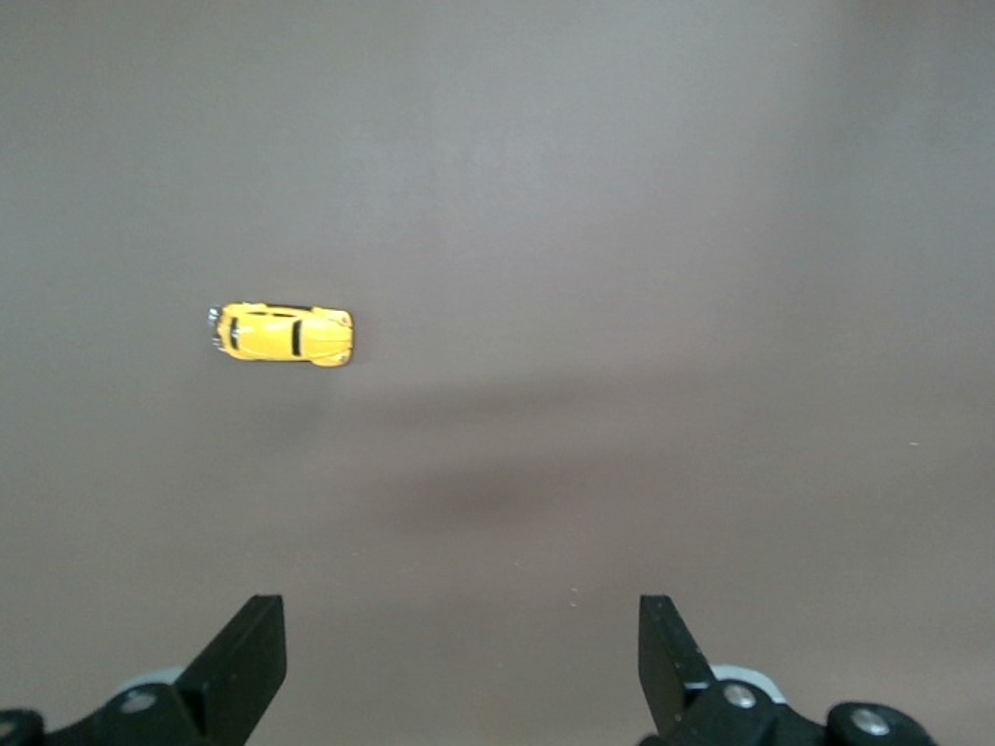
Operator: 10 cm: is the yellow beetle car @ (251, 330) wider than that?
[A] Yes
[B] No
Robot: B
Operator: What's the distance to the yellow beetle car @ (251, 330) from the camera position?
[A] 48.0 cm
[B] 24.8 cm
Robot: A
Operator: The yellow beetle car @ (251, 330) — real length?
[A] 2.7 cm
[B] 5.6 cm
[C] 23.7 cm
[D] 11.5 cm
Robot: D
